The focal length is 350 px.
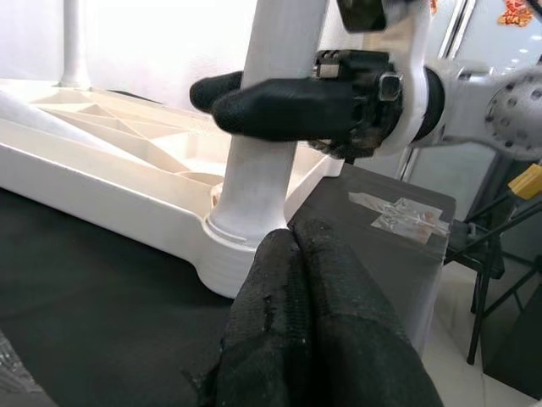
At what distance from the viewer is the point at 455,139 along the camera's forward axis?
0.756 feet

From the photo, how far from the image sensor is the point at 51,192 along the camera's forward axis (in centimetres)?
25.9

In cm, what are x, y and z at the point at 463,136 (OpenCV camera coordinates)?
(12.6, -4.4, 22.9)

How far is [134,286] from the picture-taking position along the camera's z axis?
0.704ft

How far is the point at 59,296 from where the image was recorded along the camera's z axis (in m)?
0.198

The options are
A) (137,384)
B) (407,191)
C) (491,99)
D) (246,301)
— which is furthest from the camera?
(407,191)

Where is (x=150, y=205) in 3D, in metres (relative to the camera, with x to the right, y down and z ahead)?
(-0.085, 0.002, 0.237)

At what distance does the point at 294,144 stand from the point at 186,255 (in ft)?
0.355

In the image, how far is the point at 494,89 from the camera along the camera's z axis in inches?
8.44

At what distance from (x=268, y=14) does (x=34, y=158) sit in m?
0.205

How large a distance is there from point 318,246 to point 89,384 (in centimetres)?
13.8

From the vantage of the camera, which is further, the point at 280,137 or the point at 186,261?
the point at 186,261

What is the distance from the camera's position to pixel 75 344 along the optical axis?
170 mm

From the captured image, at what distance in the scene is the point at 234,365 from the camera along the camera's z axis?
6.0cm

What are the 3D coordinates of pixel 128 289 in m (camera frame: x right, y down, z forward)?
(-0.089, 0.053, 0.211)

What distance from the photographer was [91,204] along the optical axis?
25.2 cm

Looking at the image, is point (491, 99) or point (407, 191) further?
point (407, 191)

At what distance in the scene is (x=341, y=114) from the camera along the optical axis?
0.169 metres

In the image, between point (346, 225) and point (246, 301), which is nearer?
point (246, 301)

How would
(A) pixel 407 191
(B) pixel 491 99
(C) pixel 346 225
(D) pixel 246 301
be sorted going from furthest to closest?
(A) pixel 407 191
(C) pixel 346 225
(B) pixel 491 99
(D) pixel 246 301

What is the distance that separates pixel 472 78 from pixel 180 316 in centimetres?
22.9

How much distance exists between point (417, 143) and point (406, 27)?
76 mm

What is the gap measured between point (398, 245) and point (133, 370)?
0.965 feet
